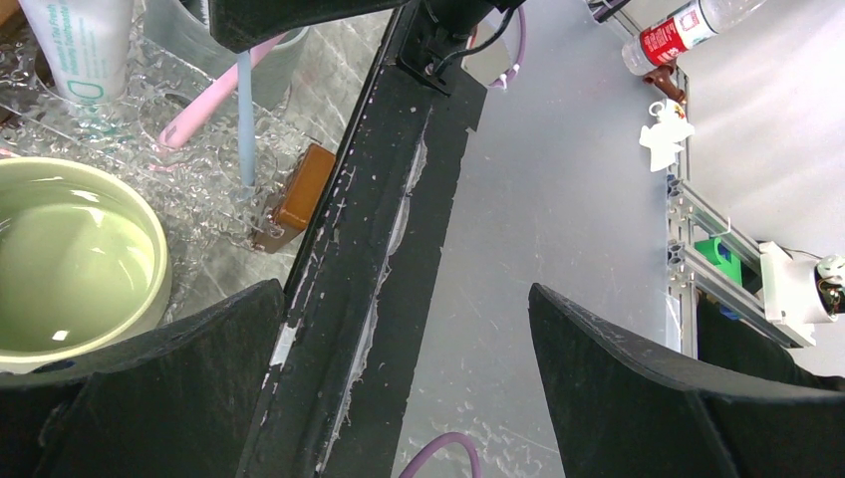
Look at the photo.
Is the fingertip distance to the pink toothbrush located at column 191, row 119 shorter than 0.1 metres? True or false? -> false
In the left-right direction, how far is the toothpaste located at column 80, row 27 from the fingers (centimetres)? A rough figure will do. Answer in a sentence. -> Measured sideways from the fingers, the position of the toothpaste located at column 80, row 27 is 15 centimetres to the left.
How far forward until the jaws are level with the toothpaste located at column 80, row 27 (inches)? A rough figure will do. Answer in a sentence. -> To be level with the toothpaste located at column 80, row 27, the gripper must still advance 4 inches.
